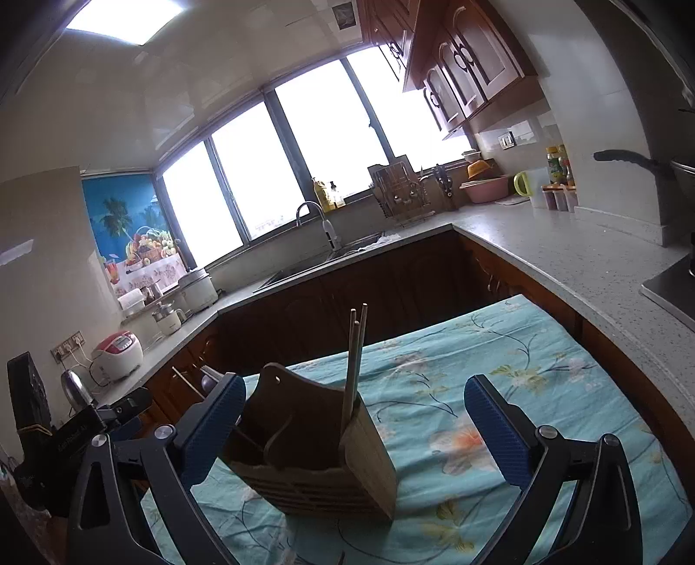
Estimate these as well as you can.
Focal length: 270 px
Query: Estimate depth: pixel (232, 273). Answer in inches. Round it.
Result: 77 in
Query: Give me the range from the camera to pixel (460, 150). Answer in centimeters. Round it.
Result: 151 cm
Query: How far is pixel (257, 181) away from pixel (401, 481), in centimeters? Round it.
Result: 201 cm
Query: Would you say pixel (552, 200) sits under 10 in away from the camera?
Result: No
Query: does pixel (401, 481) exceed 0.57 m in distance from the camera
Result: No
